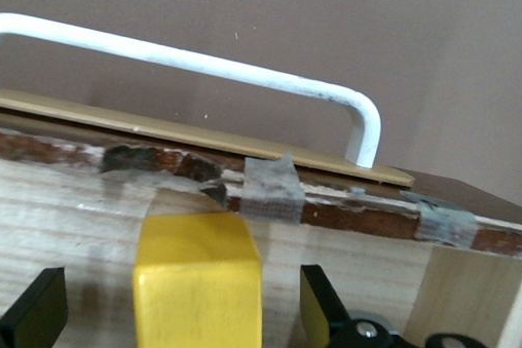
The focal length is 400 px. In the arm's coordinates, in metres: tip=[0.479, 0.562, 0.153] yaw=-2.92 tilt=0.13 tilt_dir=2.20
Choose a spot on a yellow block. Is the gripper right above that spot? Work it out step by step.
Yellow block: pixel (197, 278)
Spot straight below the gripper: (184, 273)
Gap right in the picture ≈ 0.006 m
Gap up in the picture ≈ 0.009 m
Picture right, in the arm's axes = (cos(yaw), sin(yaw)) = (cos(-2.92), sin(-2.92)) = (-0.976, -0.220)
Picture up, in the arm's axes = (-sin(yaw), cos(yaw)) = (0.220, -0.976)
Move = gap right × picture right + gap up × picture up = 0.006 × (-0.976, -0.220) + 0.009 × (0.220, -0.976) = (-0.004, -0.010) m
Target = tip + move = (0.479, 0.562) + (-0.004, -0.010) = (0.475, 0.552) m
Distance to move = √((-0.004)² + (-0.010)²) = 0.011 m
Lined up (within 0.02 m)? 0.011 < 0.02, so yes
